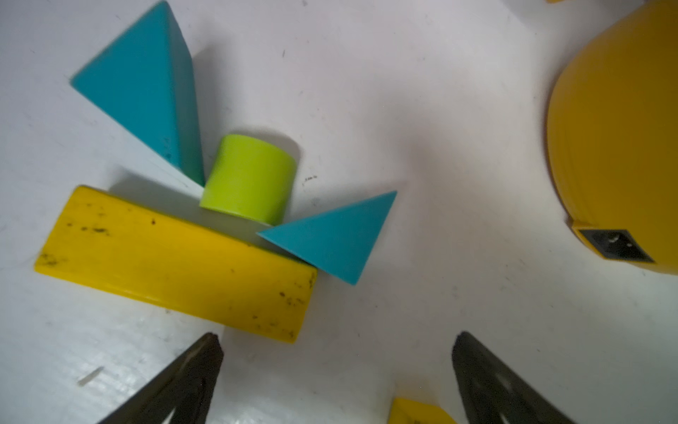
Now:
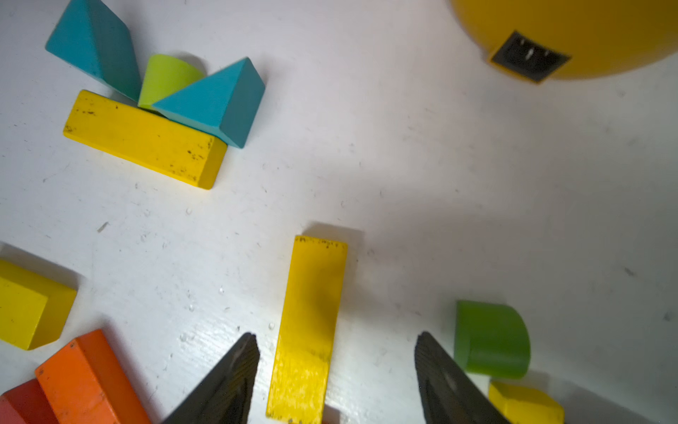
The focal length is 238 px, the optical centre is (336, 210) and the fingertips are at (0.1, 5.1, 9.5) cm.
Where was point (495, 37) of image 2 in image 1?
[597, 219]
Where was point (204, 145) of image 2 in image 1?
[303, 282]
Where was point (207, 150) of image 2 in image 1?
[307, 290]
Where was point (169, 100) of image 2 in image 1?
[288, 232]
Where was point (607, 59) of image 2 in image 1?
out of view
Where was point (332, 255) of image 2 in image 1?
out of view
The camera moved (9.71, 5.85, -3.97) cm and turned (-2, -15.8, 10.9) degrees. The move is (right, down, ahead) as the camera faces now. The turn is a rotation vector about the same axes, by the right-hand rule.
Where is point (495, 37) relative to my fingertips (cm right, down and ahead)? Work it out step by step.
Same point in image 1: (597, 219)
Lens distortion: small
Without the rotation = (597, 219) rotated by (2, 15.8, -10.9) degrees = (807, 130)
Shift in x = 807 - 495 = 312 px
Pixels from centre = 807 - 336 = 471 px
Depth = (focal length * move right - pixels from centre * move ahead) / shift = (238 * 9.71 - 471 * (-3.97)) / 312 = (2310.98 - (-1869.87)) / 312 = 4180.85 / 312 = 13.4 cm
Right of the camera ≈ 9.0 cm
Down from the camera ≈ -9.1 cm
From the fingertips = (right, down, depth) - fingertips = (9.0, -9.1, 13.4) - (0.1, 5.1, 9.5) = (8.9, -14.2, 3.9) cm
Between the fingers? no
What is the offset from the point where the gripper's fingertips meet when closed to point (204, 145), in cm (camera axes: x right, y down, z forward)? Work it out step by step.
Same point in image 1: (303, 282)
Lens distortion: small
Without the rotation = (303, 282) rotated by (2, 15.8, -10.9) degrees = (382, 272)
Shift in x = 382 - 204 = 178 px
Pixels from centre = 382 - 336 = 46 px
Depth = (focal length * move right - pixels from centre * move ahead) / shift = (238 * 9.71 - 46 * (-3.97)) / 178 = (2310.98 - (-182.62)) / 178 = 2493.6 / 178 = 14.0 cm
Right of the camera ≈ -7.8 cm
Down from the camera ≈ -3.6 cm
From the fingertips = (right, down, depth) - fingertips = (-7.8, -3.6, 14.0) - (0.1, 5.1, 9.5) = (-7.9, -8.7, 4.5) cm
Between the fingers? no
